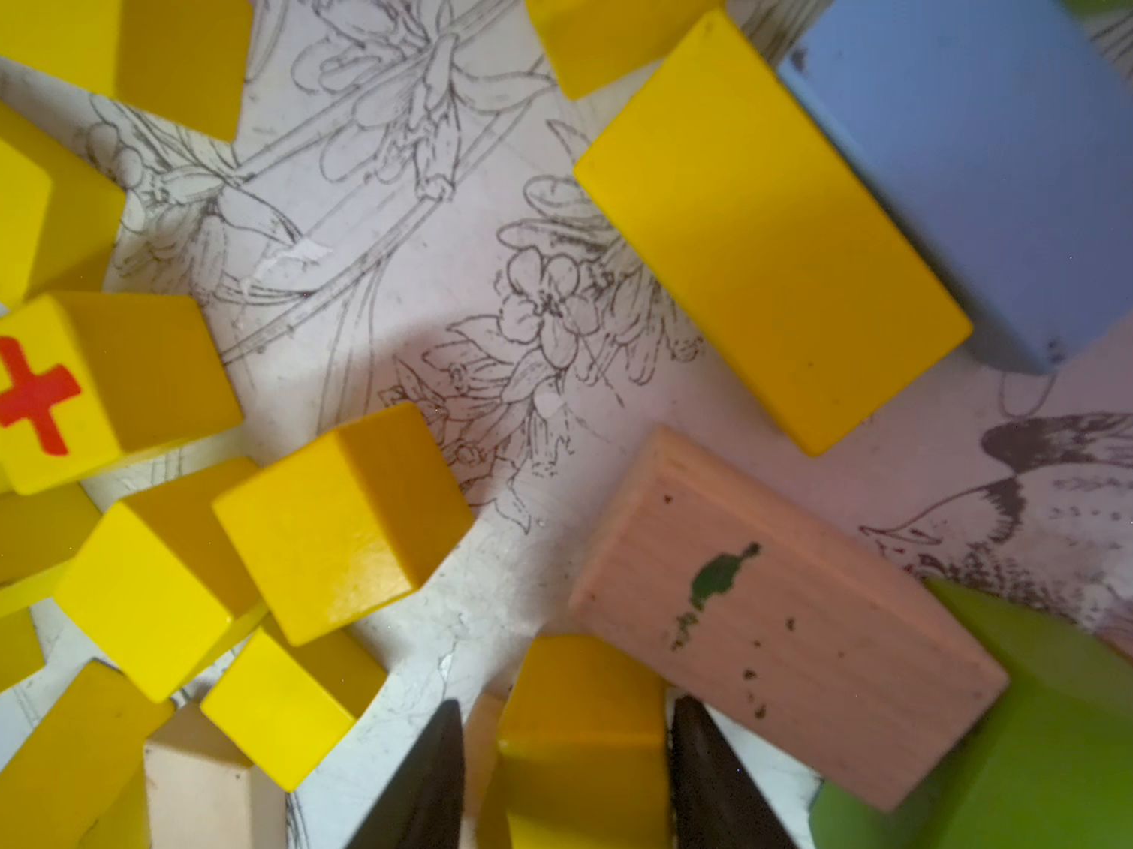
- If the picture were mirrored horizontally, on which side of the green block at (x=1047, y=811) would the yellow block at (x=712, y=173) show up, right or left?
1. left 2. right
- 2
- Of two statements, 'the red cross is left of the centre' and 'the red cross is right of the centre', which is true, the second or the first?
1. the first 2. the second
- 1
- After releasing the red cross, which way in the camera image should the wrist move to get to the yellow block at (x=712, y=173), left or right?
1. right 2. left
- 1
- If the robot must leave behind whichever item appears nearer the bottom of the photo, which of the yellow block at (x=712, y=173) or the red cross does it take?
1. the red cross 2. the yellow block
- 2
